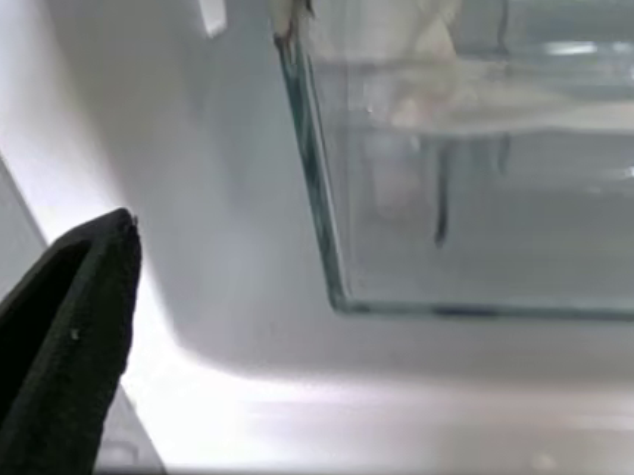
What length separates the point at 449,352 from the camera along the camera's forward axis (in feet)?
0.811

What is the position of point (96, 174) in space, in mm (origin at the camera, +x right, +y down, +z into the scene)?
(-47, -13, 205)

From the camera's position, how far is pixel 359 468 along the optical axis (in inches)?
10.33

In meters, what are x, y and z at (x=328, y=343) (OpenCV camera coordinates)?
(0.003, 0.028, 0.251)

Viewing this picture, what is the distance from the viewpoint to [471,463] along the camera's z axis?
259 millimetres

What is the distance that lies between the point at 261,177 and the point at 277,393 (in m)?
0.068

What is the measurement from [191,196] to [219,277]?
0.094ft

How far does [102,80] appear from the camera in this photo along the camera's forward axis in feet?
0.617

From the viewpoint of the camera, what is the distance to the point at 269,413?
262mm

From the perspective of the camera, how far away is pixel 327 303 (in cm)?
24.5

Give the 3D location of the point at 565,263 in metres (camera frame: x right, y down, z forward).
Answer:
(0.062, 0.007, 0.236)

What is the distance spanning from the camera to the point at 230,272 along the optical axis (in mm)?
239

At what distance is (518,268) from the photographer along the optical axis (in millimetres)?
237

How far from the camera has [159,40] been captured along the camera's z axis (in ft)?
0.608
